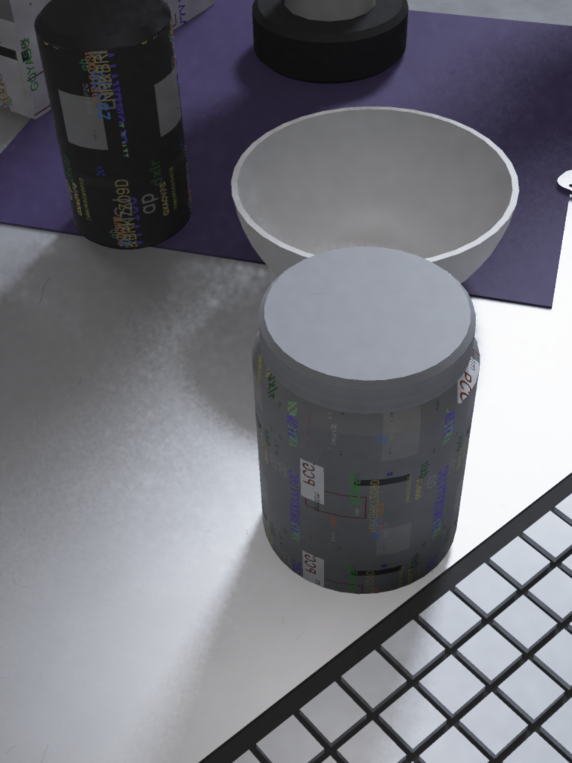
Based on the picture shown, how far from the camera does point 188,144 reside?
0.640m

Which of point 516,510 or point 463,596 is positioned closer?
point 463,596

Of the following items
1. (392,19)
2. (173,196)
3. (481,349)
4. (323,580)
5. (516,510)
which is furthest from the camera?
(392,19)

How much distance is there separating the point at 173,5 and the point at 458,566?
50.5 centimetres

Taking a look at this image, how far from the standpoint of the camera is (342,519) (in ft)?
1.205

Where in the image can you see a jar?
(363, 416)

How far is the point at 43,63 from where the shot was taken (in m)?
0.504

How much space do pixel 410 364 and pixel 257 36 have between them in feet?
1.434

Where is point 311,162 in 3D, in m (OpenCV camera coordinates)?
(0.014, -0.118, 0.562)

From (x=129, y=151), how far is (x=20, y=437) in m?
0.154

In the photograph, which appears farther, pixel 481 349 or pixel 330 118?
pixel 330 118

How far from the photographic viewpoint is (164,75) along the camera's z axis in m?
0.508

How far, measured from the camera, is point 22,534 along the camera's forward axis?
1.411 feet

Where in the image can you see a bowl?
[375, 188]

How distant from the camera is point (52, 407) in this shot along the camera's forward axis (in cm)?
48.3

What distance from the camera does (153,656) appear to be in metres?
0.387

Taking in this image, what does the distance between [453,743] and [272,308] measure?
156mm

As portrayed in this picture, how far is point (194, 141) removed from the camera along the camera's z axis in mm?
643

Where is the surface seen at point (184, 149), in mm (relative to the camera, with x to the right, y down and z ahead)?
(-54, -123, 552)
